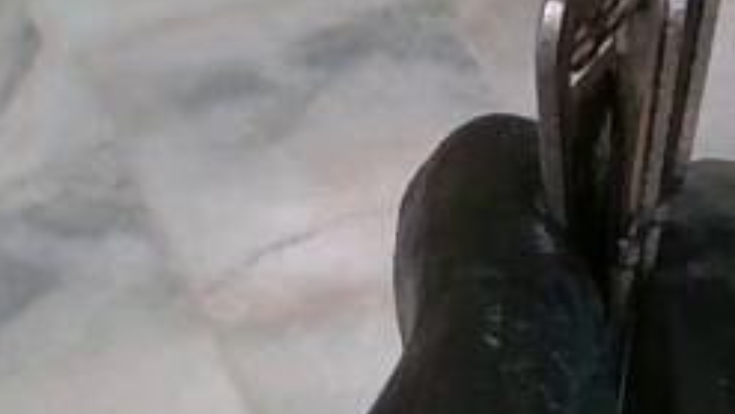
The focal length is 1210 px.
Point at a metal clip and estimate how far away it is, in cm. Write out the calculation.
Location: (626, 28)
Endpoints: (539, 43), (703, 74)
Apparent span = sqrt((703 - 539)^2 + (74 - 43)^2) = 167 px
Real span ≈ 1.2 cm
Distance from the camera = focal length * real span / apparent span = 1210 * 1.2 / 167 = 8.7 cm
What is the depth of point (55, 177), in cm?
95.2
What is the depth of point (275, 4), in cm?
101.5
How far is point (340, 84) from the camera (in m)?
0.983
